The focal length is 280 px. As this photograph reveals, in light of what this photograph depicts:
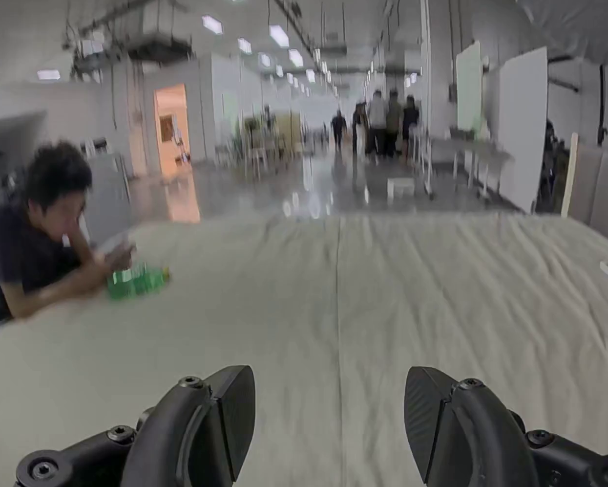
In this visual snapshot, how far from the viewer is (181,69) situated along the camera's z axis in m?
6.034

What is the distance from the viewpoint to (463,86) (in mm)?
3515

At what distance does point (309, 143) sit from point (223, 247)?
6.914 metres

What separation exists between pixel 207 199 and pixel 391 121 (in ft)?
14.943

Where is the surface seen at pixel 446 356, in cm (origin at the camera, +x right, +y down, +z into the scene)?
(21.5, 17.4, 36.5)

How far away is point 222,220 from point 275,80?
7263 millimetres

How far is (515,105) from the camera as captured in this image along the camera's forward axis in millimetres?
2341

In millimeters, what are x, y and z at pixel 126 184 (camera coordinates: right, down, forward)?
(-1739, -574, 2339)

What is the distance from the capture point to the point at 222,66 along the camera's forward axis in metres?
6.349

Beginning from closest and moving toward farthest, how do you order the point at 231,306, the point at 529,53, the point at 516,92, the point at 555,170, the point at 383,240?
the point at 231,306 → the point at 383,240 → the point at 529,53 → the point at 516,92 → the point at 555,170

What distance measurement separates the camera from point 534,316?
1.318 feet

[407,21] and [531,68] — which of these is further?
[407,21]

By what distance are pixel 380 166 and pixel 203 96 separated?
480.7cm

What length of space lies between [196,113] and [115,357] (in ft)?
24.467

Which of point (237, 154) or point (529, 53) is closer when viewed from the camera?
point (529, 53)

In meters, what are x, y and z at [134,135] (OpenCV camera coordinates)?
(-4.597, -2.855, 6.265)

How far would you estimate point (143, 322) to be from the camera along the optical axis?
49.7cm

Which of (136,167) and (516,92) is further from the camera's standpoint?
(136,167)

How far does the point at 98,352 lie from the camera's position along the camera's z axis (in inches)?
16.03

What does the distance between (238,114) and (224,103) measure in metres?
0.564

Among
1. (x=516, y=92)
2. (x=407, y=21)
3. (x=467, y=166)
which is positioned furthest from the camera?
(x=407, y=21)

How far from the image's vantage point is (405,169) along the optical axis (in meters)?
4.991

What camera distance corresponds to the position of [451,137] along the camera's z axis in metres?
3.310
